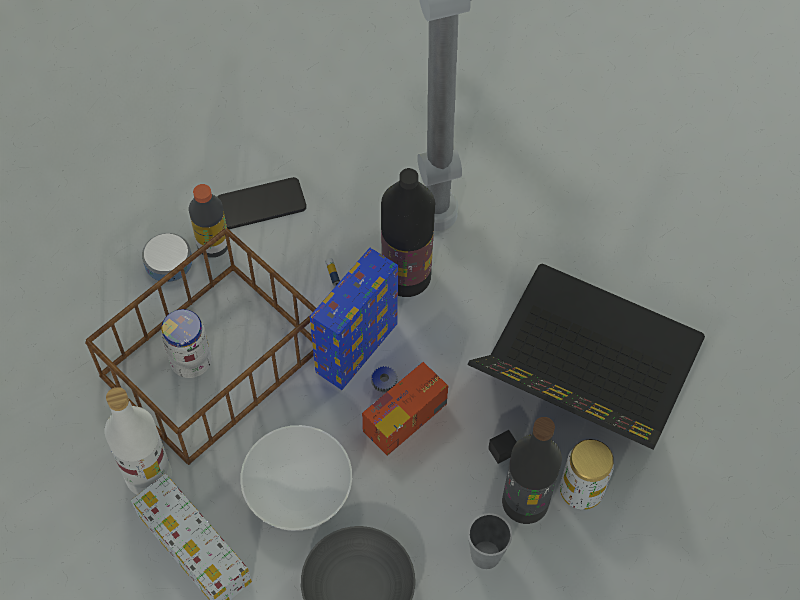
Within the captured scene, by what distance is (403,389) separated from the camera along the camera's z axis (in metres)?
2.208

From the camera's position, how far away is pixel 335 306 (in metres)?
2.137

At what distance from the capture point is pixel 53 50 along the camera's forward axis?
264.0 centimetres

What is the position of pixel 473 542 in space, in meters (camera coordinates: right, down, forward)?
(0.116, 0.381, 2.132)

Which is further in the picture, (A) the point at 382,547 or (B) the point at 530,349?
(B) the point at 530,349

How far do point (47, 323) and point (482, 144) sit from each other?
0.856 metres

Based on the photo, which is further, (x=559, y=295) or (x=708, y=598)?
(x=559, y=295)

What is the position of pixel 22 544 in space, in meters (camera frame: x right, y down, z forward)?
(-0.600, 0.388, 2.154)

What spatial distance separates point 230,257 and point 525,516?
68.2 cm

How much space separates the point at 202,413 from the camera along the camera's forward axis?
212.4 cm

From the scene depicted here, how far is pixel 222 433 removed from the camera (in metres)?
2.239

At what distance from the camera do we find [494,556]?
2058 mm

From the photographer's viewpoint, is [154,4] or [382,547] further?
[154,4]

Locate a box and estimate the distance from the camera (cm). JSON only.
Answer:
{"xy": [405, 408], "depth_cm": 219.1}

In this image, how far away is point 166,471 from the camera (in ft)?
7.119

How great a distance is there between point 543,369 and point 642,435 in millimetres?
255

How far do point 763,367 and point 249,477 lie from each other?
0.891 metres

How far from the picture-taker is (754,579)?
2136 millimetres

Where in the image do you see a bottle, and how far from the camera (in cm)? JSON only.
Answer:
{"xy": [408, 231], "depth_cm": 218.9}
